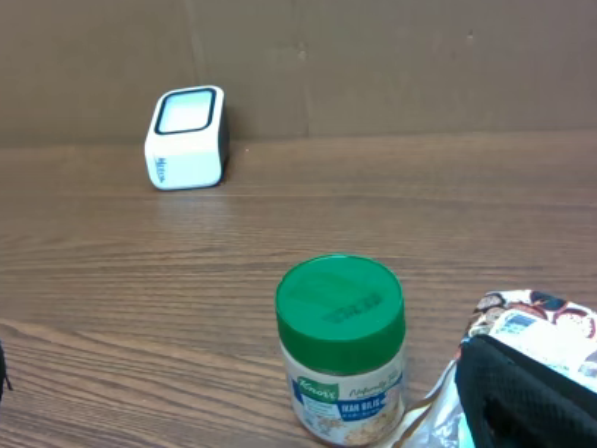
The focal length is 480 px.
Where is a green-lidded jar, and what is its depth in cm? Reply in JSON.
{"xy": [341, 350], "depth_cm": 22.2}
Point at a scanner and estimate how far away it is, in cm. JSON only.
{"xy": [188, 139], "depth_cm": 54.5}
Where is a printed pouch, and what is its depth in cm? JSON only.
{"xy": [590, 347], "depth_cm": 24.7}
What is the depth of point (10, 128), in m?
0.841
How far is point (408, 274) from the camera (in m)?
0.368
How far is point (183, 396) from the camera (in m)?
0.306
